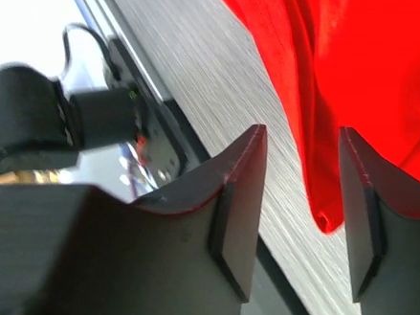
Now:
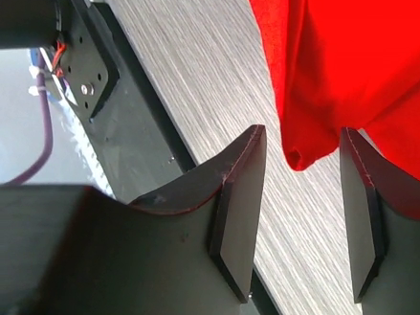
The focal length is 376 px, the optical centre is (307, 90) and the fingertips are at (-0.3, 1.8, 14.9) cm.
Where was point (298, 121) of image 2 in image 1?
[323, 187]
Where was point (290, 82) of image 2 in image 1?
[311, 148]
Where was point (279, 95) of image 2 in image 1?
[303, 158]
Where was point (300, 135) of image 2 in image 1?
[326, 202]
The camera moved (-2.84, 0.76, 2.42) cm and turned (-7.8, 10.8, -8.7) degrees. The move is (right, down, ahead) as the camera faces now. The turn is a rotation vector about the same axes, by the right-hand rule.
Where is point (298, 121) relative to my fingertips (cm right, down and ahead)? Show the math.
In image 1: (323, 187)
Lens distortion: small
With the camera's turn undone = (323, 187) rotated by (7.8, -10.8, 8.7) degrees = (241, 131)
Shift in x = 241 - 298 = -57 px
Pixels from centre = 241 - 307 = -66 px
Depth = (focal length × move right - pixels from centre × move ahead) / shift = (376 × (-2.84) - (-66) × 2.42) / (-57) = (-1067.84 - (-159.72)) / (-57) = -908.12 / (-57) = 15.9 cm
Right of the camera = (x - centre x) × depth / focal length = (298 - 307) × 15.9 / 376 = -0.4 cm
Down from the camera = (y - centre y) × depth / focal length = (121 - 90) × 15.9 / 376 = 1.3 cm
From the fingertips = (right, down, depth) - fingertips = (-0.4, 1.3, 15.9) - (-0.3, 1.8, 14.9) = (-0.1, -0.5, 1.0) cm
Between the fingers? maybe
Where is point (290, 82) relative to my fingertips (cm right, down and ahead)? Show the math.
In image 1: (311, 148)
Lens distortion: small
With the camera's turn undone = (311, 148) rotated by (7.8, -10.8, 8.7) degrees = (235, 91)
Shift in x = 235 - 290 = -55 px
Pixels from centre = 235 - 307 = -72 px
Depth = (focal length × move right - pixels from centre × move ahead) / shift = (376 × (-2.84) - (-72) × 2.42) / (-55) = (-1067.84 - (-174.24)) / (-55) = -893.6 / (-55) = 16.2 cm
Right of the camera = (x - centre x) × depth / focal length = (290 - 307) × 16.2 / 376 = -0.7 cm
Down from the camera = (y - centre y) × depth / focal length = (82 - 90) × 16.2 / 376 = -0.3 cm
From the fingertips = (right, down, depth) - fingertips = (-0.7, -0.3, 16.2) - (-0.3, 1.8, 14.9) = (-0.4, -2.1, 1.3) cm
Between the fingers? no
